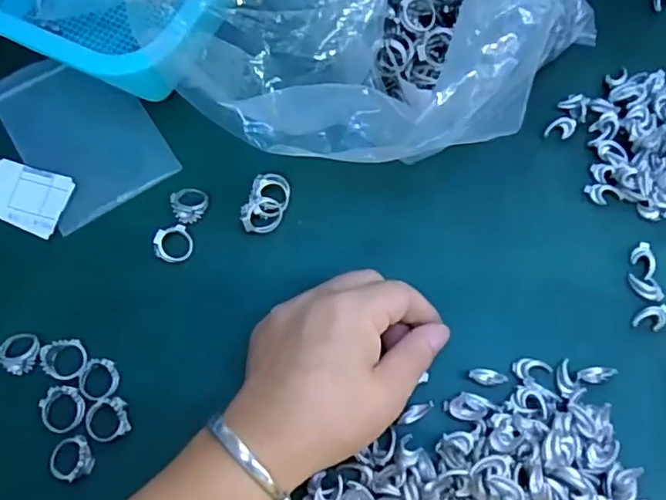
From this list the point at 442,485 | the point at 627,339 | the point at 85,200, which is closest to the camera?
the point at 442,485

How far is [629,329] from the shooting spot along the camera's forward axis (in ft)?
1.072

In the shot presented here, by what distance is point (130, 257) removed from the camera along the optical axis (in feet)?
1.139

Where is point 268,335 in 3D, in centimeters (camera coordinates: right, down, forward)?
(-3.1, 4.1, 28.6)

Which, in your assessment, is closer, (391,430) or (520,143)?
(391,430)

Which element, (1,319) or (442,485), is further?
(1,319)

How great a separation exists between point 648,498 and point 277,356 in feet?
0.647

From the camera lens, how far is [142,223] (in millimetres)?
353

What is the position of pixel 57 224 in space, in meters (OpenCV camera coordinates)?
(-0.163, -0.015, 0.354)

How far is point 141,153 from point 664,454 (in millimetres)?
337

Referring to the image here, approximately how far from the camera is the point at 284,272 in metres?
0.346

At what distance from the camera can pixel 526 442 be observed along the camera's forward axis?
0.290 m

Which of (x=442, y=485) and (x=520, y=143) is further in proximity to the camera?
(x=520, y=143)

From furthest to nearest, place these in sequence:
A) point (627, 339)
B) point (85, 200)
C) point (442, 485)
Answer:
point (85, 200), point (627, 339), point (442, 485)

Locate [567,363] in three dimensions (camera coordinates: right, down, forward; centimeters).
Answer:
(12.5, 6.1, 31.9)

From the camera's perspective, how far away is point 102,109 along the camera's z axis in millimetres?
383

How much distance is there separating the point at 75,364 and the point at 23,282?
0.059m

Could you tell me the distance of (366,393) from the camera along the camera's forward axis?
265mm

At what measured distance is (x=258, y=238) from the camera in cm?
35.0

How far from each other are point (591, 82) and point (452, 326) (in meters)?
0.187

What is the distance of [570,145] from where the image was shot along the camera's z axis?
0.367 metres

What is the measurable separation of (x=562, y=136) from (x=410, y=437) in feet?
0.669

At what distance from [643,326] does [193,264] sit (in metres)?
0.254
